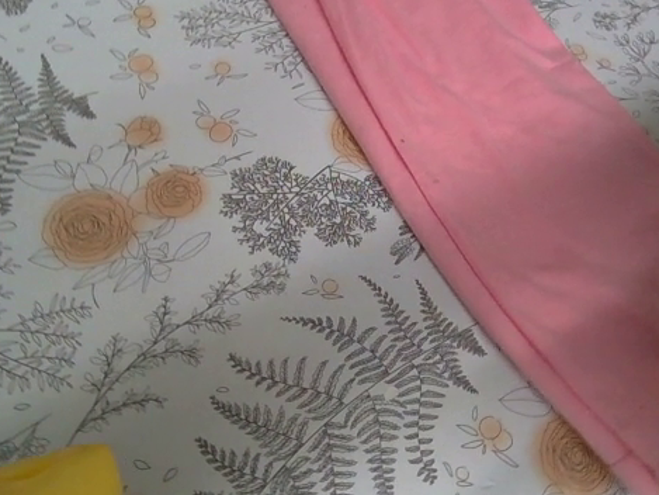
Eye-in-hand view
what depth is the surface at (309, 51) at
Roughly 12.7 inches.
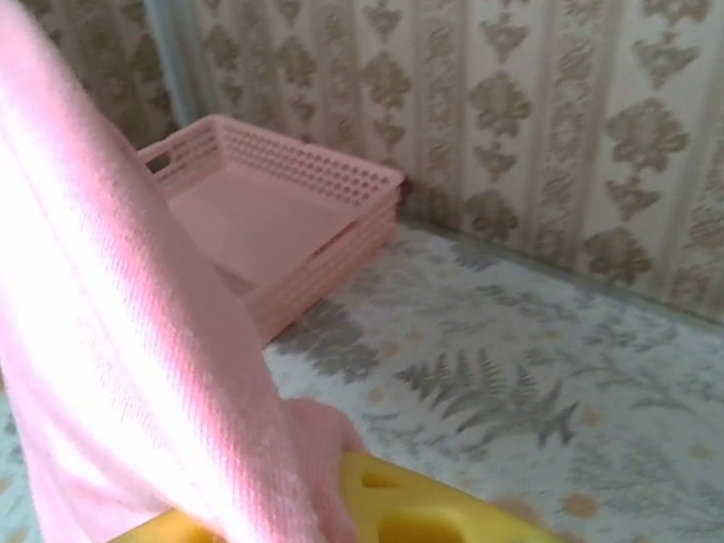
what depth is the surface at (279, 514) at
Roughly 2.6 inches.
